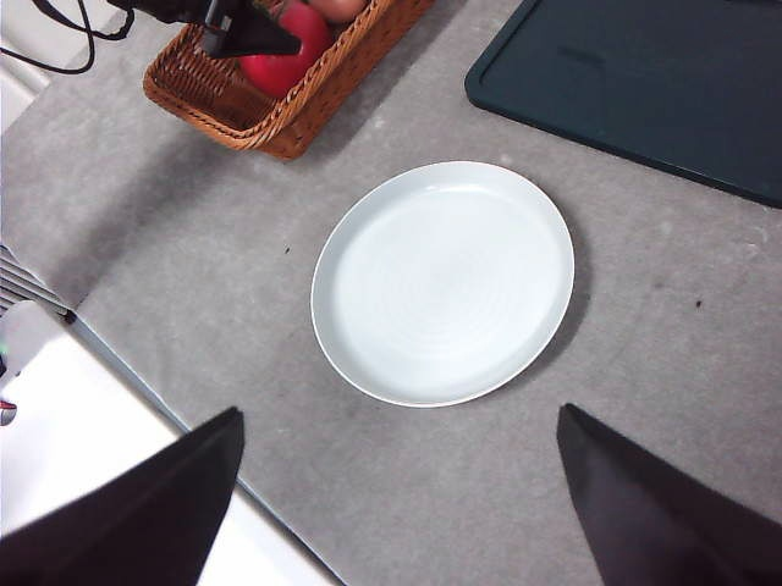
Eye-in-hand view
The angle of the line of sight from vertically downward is 33°.
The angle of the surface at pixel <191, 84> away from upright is 21°.
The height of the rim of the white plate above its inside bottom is 14 mm.
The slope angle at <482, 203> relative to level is 5°.
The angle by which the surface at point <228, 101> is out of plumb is 86°.
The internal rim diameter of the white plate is 177 mm.
